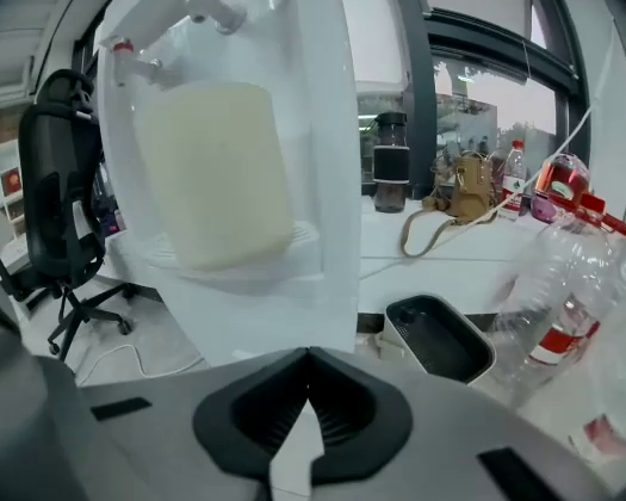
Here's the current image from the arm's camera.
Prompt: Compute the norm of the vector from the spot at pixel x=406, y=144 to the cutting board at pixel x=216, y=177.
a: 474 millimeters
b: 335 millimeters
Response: a

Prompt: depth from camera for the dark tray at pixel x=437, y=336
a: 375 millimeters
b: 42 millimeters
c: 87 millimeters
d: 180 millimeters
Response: a

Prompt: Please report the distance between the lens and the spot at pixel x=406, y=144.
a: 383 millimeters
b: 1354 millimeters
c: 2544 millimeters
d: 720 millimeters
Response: a

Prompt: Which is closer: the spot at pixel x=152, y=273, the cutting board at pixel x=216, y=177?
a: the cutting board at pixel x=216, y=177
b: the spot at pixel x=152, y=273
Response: a

